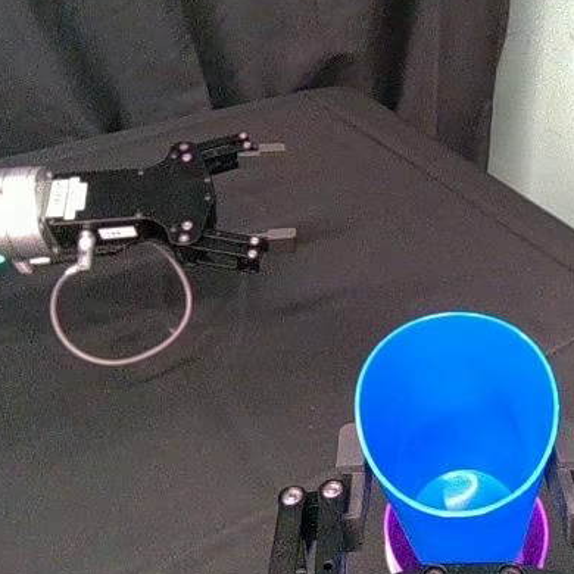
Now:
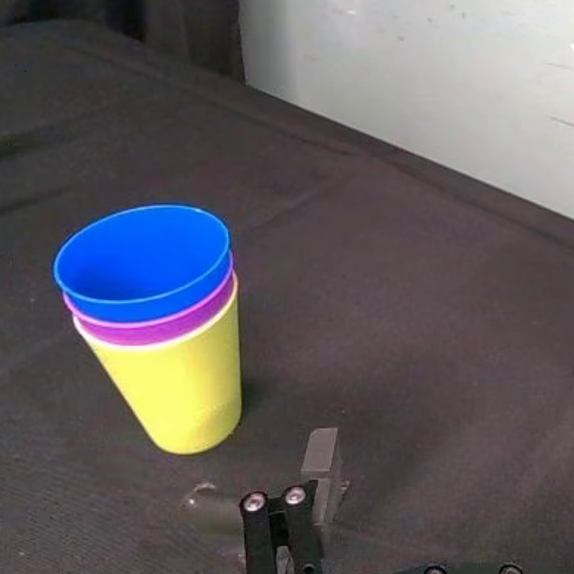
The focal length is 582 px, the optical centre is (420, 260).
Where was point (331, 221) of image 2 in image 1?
out of view
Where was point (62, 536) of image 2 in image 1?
out of view
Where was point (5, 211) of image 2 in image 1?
[288, 311]
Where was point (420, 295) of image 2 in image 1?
out of view
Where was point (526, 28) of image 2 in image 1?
out of view
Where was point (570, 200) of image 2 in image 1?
out of view
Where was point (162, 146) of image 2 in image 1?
[423, 252]
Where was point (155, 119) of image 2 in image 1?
[416, 218]
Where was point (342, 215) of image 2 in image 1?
out of view
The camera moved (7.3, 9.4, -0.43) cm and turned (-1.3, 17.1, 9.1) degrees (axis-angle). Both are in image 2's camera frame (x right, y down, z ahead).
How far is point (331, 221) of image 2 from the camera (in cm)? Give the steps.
Same point in image 1: out of view, so can't triangulate
Depth by eye ≈ 42.8 cm
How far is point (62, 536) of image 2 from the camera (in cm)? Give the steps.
Same point in image 1: out of view, so can't triangulate
Depth by eye ≈ 23.9 cm
